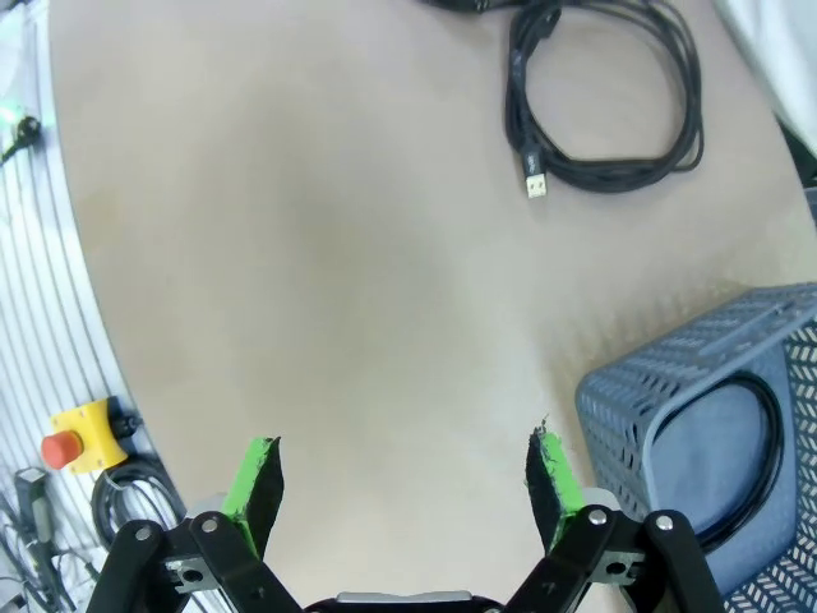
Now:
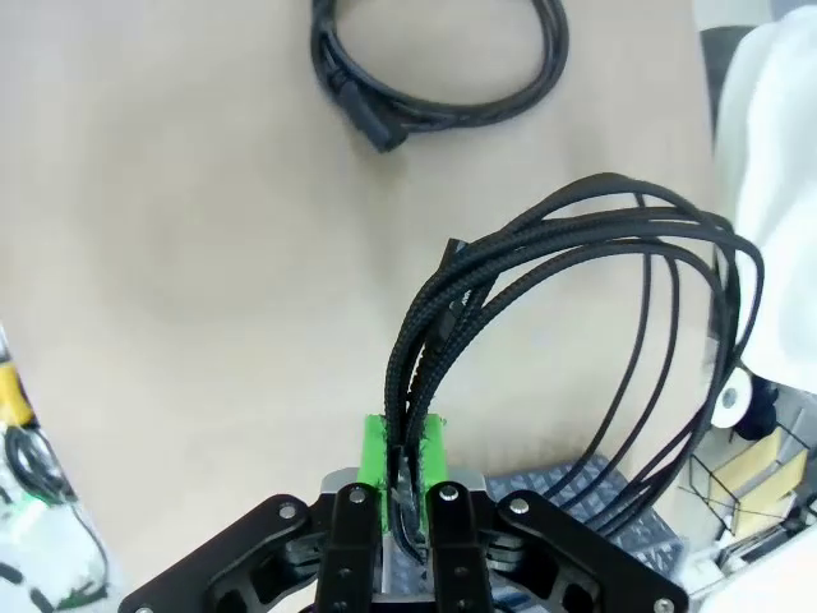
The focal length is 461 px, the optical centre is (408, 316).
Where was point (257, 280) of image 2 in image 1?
[388, 156]
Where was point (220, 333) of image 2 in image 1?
[357, 220]
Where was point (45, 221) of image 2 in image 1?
[154, 162]
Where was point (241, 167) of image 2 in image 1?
[355, 66]
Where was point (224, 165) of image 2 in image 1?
[338, 68]
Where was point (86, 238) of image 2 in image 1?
[201, 164]
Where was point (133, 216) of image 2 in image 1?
[253, 129]
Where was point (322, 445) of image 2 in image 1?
[488, 329]
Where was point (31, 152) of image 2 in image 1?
[137, 108]
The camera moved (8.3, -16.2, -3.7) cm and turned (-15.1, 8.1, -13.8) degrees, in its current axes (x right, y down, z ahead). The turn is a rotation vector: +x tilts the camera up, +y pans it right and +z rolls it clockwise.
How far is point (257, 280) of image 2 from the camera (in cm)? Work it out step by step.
Same point in image 1: (388, 156)
Lens distortion: small
Corrected for the turn = (388, 156) rotated by (15.1, -8.1, 13.8) degrees = (376, -8)
Shift in y = -8 - 280 = -288 px
Pixels from centre = -8 - 316 = -324 px
Depth = (focal length * move down - pixels from centre * move ahead) / shift = (461 * (-16.2) - (-324) * (-3.7)) / (-288) = (-7468.2 - 1198.8) / (-288) = -8667 / (-288) = 30.1 cm
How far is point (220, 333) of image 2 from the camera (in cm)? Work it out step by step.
Same point in image 1: (357, 220)
Lens distortion: too large to triangulate
Depth by eye: about 30.4 cm
